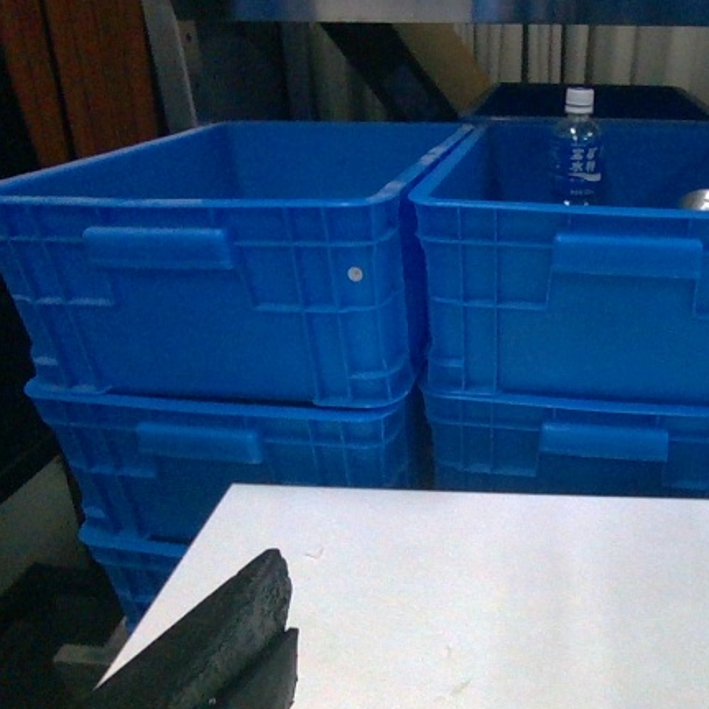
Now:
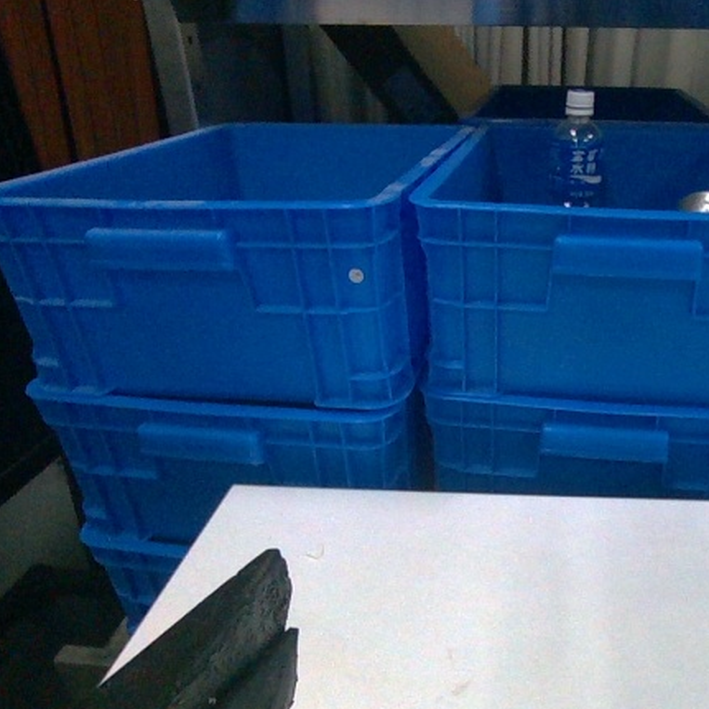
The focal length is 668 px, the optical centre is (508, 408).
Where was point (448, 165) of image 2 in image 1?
[447, 163]
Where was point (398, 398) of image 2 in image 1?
[398, 397]
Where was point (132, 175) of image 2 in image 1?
[130, 173]
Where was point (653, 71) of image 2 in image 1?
[654, 69]
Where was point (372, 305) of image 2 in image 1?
[371, 303]
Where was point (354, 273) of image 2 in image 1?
[353, 272]
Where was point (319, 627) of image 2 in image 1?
[319, 627]
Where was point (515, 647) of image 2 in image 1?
[515, 646]
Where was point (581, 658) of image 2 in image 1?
[581, 658]
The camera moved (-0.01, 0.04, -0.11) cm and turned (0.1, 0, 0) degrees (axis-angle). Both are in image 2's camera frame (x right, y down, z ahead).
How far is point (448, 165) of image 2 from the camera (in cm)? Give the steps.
Match in image 1: (447, 163)
Lens distortion: small
Corrected for the turn = (447, 163) rotated by (-0.1, 0, 0) degrees = (447, 164)
Shift in x = 447 − 448 = -1 px, too small to triangulate
Depth ≈ 59.2 cm
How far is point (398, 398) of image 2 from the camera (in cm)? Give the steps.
Match in image 1: (398, 397)
Lens distortion: small
Corrected for the turn = (398, 397) rotated by (-0.1, 0, 0) degrees = (398, 398)
Shift in x = 398 − 398 = 0 px, too small to triangulate
Depth ≈ 52.3 cm
